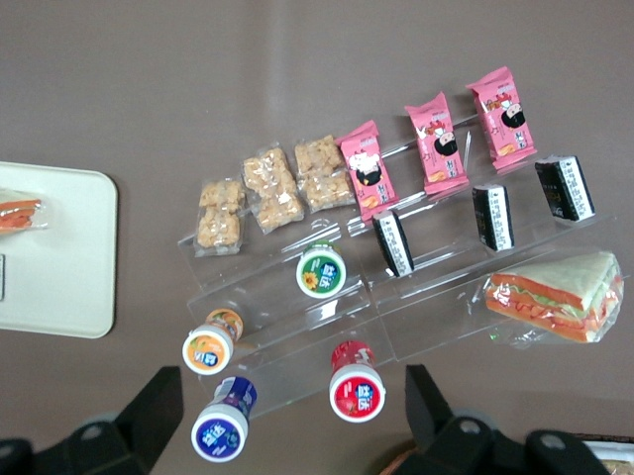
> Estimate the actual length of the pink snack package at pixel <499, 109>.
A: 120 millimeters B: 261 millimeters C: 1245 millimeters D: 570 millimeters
A
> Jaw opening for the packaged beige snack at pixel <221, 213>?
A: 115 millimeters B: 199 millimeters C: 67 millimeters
C
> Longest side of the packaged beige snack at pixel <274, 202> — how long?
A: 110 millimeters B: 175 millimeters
A
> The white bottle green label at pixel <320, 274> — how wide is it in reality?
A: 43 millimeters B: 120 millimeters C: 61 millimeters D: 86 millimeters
A
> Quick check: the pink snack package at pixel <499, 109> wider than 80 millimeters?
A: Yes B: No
B
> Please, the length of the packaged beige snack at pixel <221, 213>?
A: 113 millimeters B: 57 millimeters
A
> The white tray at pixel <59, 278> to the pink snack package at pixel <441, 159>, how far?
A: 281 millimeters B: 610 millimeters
B
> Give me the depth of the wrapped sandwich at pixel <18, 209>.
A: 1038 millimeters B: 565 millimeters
B
